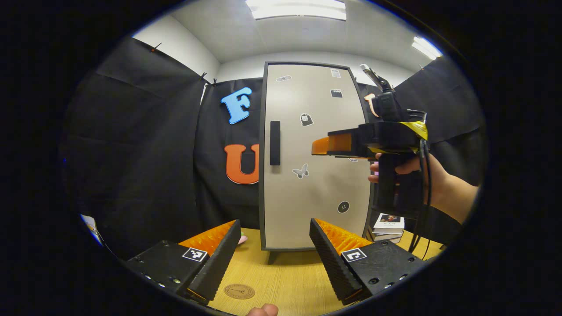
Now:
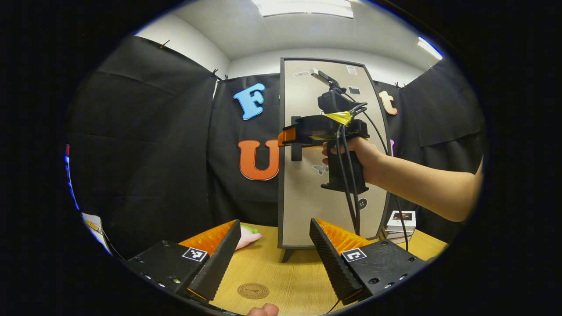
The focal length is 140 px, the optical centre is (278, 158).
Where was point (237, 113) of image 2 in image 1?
[224, 117]
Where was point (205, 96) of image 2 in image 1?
[193, 100]
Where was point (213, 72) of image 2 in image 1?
[202, 75]
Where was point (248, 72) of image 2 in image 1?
[236, 76]
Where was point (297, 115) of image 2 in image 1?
[278, 120]
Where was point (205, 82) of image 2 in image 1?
[193, 86]
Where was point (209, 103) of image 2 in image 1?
[196, 107]
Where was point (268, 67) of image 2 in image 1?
[255, 71]
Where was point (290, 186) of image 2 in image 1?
[270, 189]
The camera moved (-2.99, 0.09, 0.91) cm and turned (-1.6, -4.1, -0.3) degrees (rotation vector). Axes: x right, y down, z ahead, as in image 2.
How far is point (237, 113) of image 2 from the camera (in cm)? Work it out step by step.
Same point in image 1: (224, 117)
Lens distortion: too large to triangulate
Depth ≈ 96.1 cm
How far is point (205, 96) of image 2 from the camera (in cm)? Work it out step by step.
Same point in image 1: (193, 100)
Lens distortion: too large to triangulate
Depth ≈ 85.6 cm
